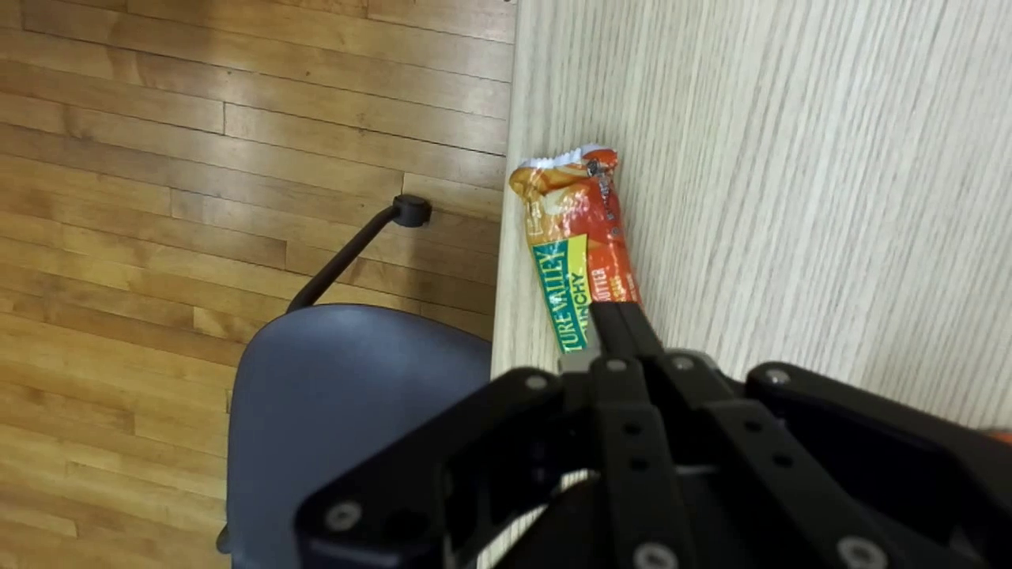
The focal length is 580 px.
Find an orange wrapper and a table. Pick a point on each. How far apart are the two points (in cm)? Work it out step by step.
Orange wrapper: pixel (585, 209), depth ≈ 23.6 cm
Table: pixel (791, 197), depth ≈ 24.4 cm
Gap in the image plane ≈ 8.8 cm
Depth gap = 24.4 − 23.6 = 0.8 cm
Total distance = √(gap in the image plane² + depth gap²) = √(8.8² + 0.8²) = 8.8 cm
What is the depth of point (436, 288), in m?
1.07
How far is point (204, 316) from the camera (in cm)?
116.5
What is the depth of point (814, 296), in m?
0.26
